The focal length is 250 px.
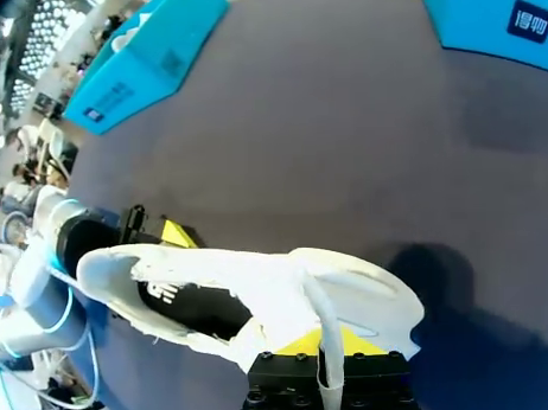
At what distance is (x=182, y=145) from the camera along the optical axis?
0.333m

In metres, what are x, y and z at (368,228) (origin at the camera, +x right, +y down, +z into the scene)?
(0.077, 0.018, 0.193)

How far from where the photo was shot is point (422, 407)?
0.415ft

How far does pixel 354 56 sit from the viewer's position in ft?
0.829

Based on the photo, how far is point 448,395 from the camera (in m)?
0.120

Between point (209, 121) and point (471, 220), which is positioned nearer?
point (471, 220)

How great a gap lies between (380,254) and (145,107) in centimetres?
49.7

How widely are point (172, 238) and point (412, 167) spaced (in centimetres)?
23.7

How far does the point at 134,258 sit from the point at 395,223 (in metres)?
0.231

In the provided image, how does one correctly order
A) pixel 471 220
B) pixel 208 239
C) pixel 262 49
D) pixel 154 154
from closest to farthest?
pixel 471 220 < pixel 208 239 < pixel 262 49 < pixel 154 154

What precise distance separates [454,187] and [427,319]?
113 mm

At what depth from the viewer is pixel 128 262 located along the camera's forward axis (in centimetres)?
21.1

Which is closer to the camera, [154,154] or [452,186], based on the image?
[452,186]

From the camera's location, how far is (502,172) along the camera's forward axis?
150 mm

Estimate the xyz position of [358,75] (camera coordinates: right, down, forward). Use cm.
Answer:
(8.5, -14.8, 24.1)

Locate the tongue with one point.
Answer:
(327,397)

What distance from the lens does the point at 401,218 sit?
182 millimetres

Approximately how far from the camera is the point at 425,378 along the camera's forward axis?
0.135 m
